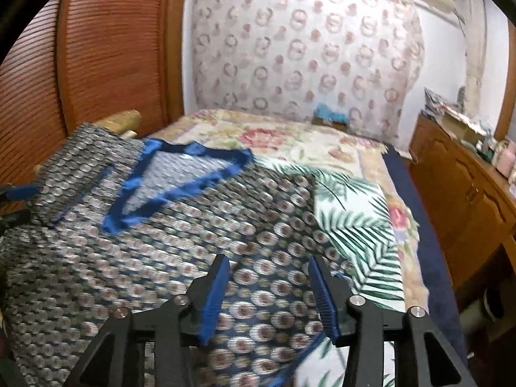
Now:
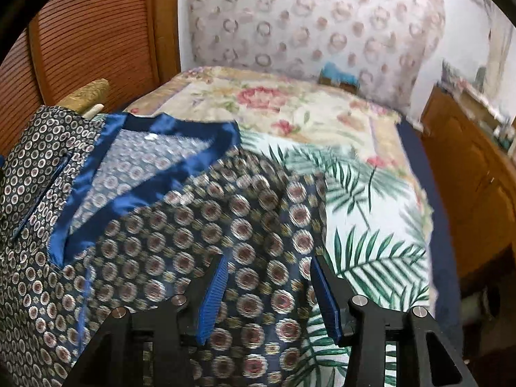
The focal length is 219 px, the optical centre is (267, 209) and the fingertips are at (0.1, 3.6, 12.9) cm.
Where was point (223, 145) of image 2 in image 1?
[243, 161]
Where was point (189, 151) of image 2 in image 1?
[218, 166]
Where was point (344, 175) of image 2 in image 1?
[326, 180]
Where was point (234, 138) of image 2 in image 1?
[249, 158]
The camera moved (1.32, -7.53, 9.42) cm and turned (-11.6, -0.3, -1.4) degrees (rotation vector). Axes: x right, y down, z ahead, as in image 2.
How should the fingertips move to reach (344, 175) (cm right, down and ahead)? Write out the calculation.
In image 1: (326, 180)
Lens distortion: small
Without the rotation = (326, 180) rotated by (11.6, 0.3, 1.4) degrees = (331, 134)
Shift in y = 134 - 175 = -41 px
Pixels from centre = 134 - 209 = -75 px
Depth = (focal length * move down - pixels from centre * move ahead) / shift = (219 * (-7.53) - (-75) * 9.42) / (-41) = (-1649.07 - (-706.5)) / (-41) = -942.57 / (-41) = 23.0 cm
Right of the camera ≈ 8.6 cm
Down from the camera ≈ -3.7 cm
From the fingertips = (right, down, depth) - fingertips = (8.6, -3.7, 23.0) - (0.1, 3.6, 12.9) = (8.5, -7.3, 10.1) cm
If I closed now, would that point be between the fingertips? no
